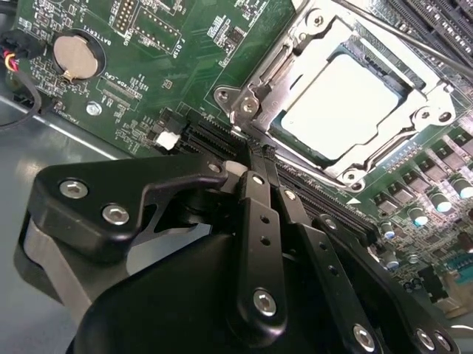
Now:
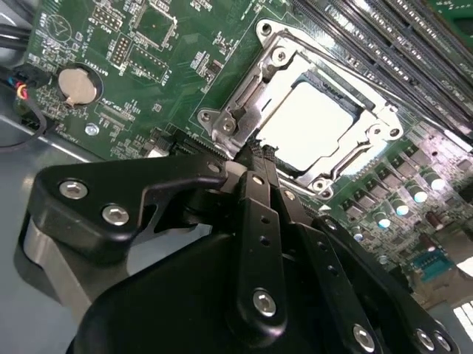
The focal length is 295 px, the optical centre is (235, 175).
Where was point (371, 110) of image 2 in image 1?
[420, 90]
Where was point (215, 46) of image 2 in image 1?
[237, 8]
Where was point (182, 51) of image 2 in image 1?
[198, 15]
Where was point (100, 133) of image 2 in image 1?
[103, 113]
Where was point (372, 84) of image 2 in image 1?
[425, 57]
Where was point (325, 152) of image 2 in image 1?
[361, 139]
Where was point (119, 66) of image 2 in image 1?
[123, 34]
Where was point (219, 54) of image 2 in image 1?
[241, 20]
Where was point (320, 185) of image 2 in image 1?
[351, 176]
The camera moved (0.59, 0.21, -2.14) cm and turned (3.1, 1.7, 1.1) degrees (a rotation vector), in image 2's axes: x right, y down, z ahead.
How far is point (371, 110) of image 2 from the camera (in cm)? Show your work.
In image 1: (420, 90)
Lens distortion: small
Without the rotation = (420, 90) rotated by (-3.1, -1.7, -1.1) degrees = (404, 105)
Shift in x = 404 - 371 = 33 px
Pixels from centre = 404 - 235 = 169 px
Depth = (focal length * move right - pixels from centre * move ahead) / shift = (295 * 0.59 - 169 * (-2.14)) / 33 = (174.05 - (-361.66)) / 33 = 535.71 / 33 = 16.2 cm
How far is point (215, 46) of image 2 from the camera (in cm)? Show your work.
In image 1: (237, 8)
Lens distortion: small
Without the rotation = (237, 8) rotated by (-3.1, -1.7, -1.1) degrees = (225, 28)
Shift in y = 28 - 46 = -18 px
Pixels from centre = 28 - 175 = -147 px
Depth = (focal length * move down - pixels from centre * move ahead) / shift = (295 * 0.21 - (-147) * (-2.14)) / (-18) = (61.95 - 314.58) / (-18) = -252.63 / (-18) = 14.0 cm
